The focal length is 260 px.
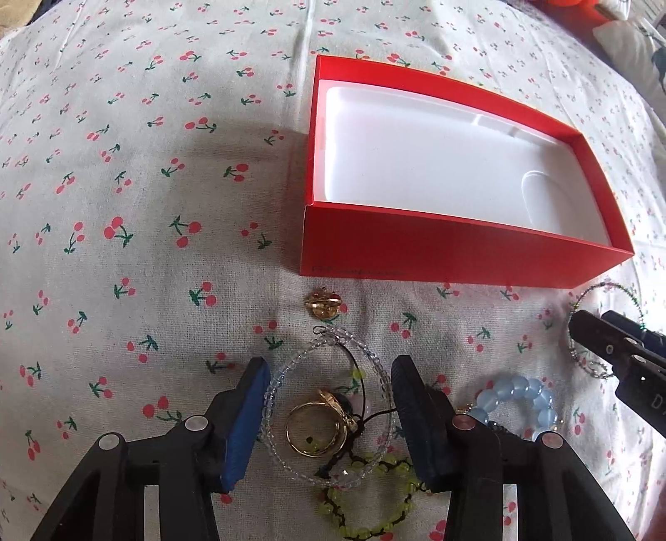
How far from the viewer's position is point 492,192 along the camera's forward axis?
0.436 ft

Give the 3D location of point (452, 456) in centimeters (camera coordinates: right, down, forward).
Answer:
(3.0, 4.4, 6.4)

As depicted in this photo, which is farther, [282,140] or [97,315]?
[282,140]

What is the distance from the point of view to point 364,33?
0.205 metres

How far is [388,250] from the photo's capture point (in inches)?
4.50

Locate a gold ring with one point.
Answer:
(316, 428)

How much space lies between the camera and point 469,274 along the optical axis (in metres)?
0.137

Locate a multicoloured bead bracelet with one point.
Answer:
(600, 291)

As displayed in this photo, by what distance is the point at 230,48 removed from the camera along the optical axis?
0.177m

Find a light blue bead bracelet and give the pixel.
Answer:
(520, 395)

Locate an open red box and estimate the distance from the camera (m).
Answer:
[458, 254], 0.116 m

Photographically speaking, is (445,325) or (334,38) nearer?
(445,325)

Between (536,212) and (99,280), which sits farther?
(536,212)

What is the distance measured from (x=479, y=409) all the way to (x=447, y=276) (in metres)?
0.068

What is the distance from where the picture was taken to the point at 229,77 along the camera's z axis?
0.166m

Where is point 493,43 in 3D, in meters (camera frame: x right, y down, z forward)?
(0.184, -0.272, 0.239)

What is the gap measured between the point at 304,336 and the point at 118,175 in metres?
0.135

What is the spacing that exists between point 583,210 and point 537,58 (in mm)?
289

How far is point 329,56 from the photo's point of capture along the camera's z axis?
0.121 meters

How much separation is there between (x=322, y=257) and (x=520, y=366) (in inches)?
4.77

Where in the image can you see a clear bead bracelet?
(333, 335)

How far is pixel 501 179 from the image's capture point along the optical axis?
137 mm

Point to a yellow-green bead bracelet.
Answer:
(374,512)
